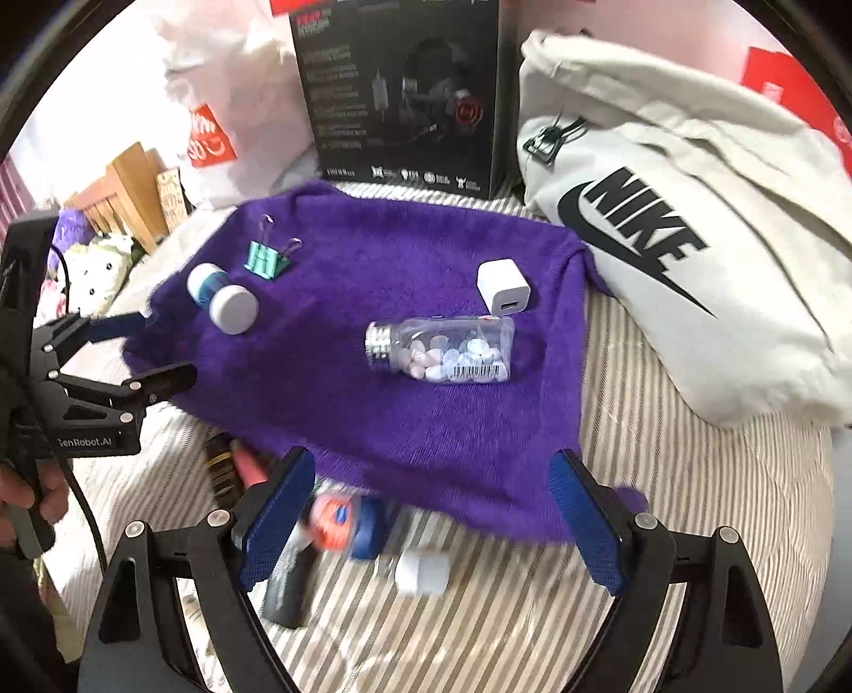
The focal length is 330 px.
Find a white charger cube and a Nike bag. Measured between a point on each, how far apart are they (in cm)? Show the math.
White charger cube: at (504, 287), depth ≈ 20.1 cm
Nike bag: at (693, 240), depth ≈ 13.5 cm
Gap in the image plane ≈ 10.8 cm
Depth gap = 20.1 − 13.5 = 6.6 cm
Distance = √(gap in the image plane² + depth gap²) = √(10.8² + 6.6²) = 12.7 cm
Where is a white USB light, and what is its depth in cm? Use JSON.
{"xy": [424, 573], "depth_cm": 12.8}
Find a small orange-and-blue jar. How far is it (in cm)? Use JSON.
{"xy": [346, 520], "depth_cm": 14.3}
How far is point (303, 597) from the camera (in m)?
0.134
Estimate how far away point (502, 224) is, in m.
0.232
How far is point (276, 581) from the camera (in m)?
0.132
